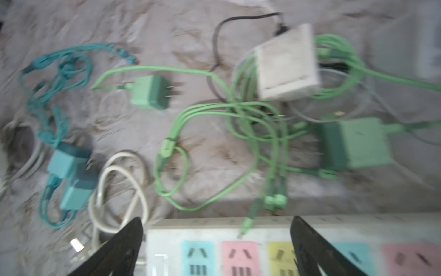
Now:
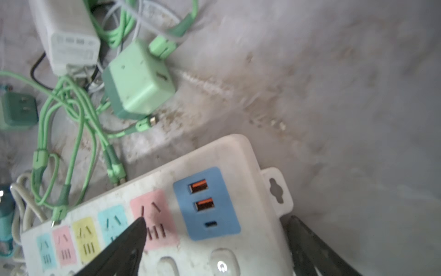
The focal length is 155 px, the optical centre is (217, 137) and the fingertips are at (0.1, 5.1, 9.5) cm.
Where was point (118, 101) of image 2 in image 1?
[344, 157]
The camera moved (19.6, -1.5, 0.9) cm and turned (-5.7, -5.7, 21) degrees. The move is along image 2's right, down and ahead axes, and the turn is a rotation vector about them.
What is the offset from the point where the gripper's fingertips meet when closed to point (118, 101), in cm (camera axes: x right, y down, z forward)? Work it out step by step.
Same point in image 1: (344, 157)
Lens distortion: small
With the camera's turn undone = (344, 157) rotated by (5.7, 5.7, -21) degrees = (369, 88)
Shift in x = 369 - 118 = 251 px
Pixels from centre = 369 - 217 = 152 px
Depth = (focal length * move right - pixels from centre * move ahead) / shift = (155 * 19.6 - 152 * 0.9) / 251 = (3038 - 136.8) / 251 = 2901.2 / 251 = 11.6 cm
Right of the camera: about -7.4 cm
Down from the camera: about -2.5 cm
Offset = (right, down, depth) - fingertips = (-7.4, -2.5, 11.6) - (0.1, 5.1, 9.5) = (-7.5, -7.6, 2.1) cm
Would the fingertips close on that exact spot? no
